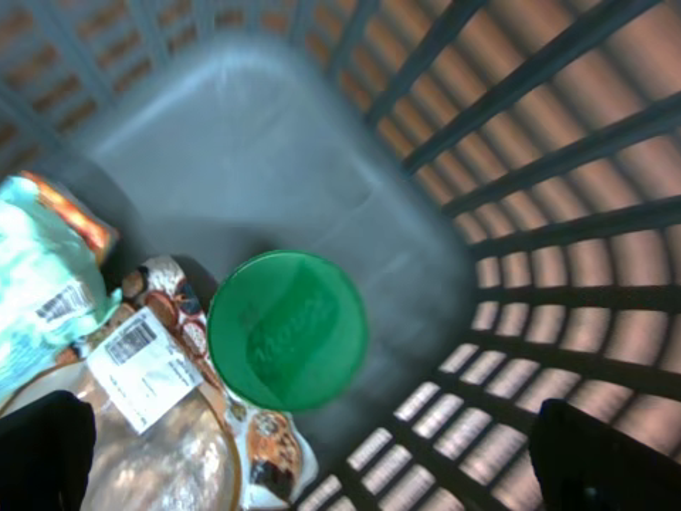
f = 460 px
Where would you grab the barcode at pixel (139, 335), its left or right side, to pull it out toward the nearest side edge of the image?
left
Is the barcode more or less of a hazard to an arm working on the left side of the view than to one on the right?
more
